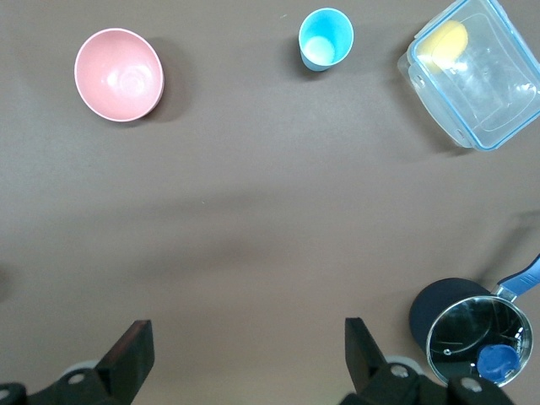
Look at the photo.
In this image, is the spot at pixel (223,94) over 50 in away from the camera? True or false?
=> false
Hey, which is nearer the camera, the spot at pixel (37,273) or the spot at pixel (116,51)?
=> the spot at pixel (116,51)
How far into the scene is the spot at pixel (250,343), counting from the camera (inches)?
=> ~24.5 in
Range to the spot at pixel (416,196) (inches)?
=> ~22.4 in
Report the depth value at the spot at pixel (90,125). Measure in inches.
=> ~21.8 in
Distance between the spot at pixel (250,343) and the spot at pixel (416,196) please
Measure in inches.
=> ~16.1 in
So how far is the spot at pixel (223,94) from the spot at pixel (90,125) (inches)?
=> ~9.2 in
